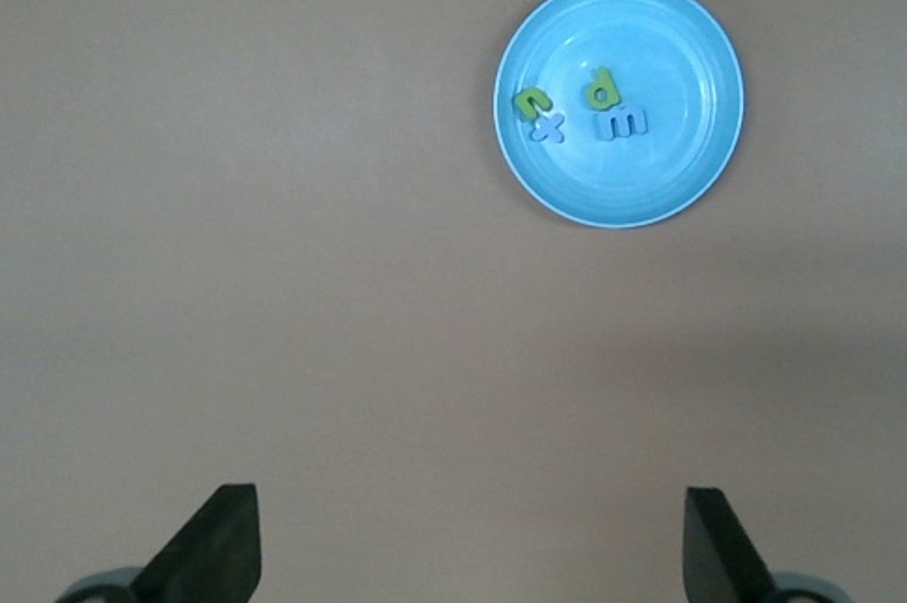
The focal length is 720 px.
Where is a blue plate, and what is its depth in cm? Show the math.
Location: (619, 75)
Edges: (494, 101), (742, 101)
Span in the image = 742 − 494 = 248 px
Actual span ≈ 19.9 cm
Distance = focal length × actual span ÷ span in the image = 720 × 19.9 ÷ 248 = 57.8 cm
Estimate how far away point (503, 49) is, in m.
0.603
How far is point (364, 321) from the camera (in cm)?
63.7
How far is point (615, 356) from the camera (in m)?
0.627
